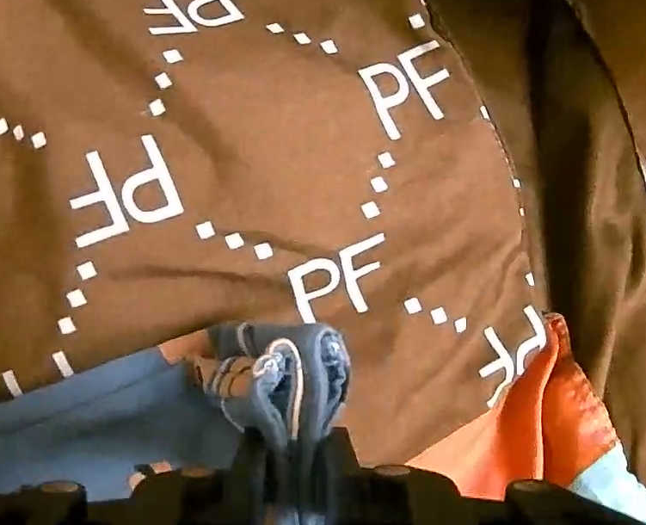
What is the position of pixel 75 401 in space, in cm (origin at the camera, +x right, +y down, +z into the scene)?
(-7.2, 4.0, 17.2)

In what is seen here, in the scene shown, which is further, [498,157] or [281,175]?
[498,157]

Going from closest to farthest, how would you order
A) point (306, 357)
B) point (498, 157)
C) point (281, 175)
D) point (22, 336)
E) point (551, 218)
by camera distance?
point (306, 357), point (22, 336), point (281, 175), point (498, 157), point (551, 218)

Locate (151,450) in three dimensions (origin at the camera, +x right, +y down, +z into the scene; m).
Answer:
(-0.050, 0.055, 0.176)

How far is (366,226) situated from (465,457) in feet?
0.277

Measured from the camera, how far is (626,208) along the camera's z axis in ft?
0.802

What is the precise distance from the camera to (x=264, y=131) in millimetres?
189

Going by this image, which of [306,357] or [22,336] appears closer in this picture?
[306,357]

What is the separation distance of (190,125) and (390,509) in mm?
130

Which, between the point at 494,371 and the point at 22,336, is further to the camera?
the point at 494,371

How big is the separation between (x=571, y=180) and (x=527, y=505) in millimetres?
188

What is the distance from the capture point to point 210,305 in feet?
0.616

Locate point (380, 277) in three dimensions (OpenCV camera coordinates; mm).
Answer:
(18, 5, 202)

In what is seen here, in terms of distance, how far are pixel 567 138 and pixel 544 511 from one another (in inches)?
8.04

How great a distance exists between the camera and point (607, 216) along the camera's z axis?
0.781 feet

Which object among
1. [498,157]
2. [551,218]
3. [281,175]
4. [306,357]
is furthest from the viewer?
[551,218]

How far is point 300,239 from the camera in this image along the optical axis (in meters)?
0.192

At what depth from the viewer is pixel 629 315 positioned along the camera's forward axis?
23.1cm

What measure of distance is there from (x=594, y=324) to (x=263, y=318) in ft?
0.405

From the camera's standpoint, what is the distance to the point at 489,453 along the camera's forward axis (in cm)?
20.8

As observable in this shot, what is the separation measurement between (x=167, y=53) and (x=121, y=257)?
6.3 centimetres

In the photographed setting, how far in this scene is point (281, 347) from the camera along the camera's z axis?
14.4 cm

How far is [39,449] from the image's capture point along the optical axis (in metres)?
0.166
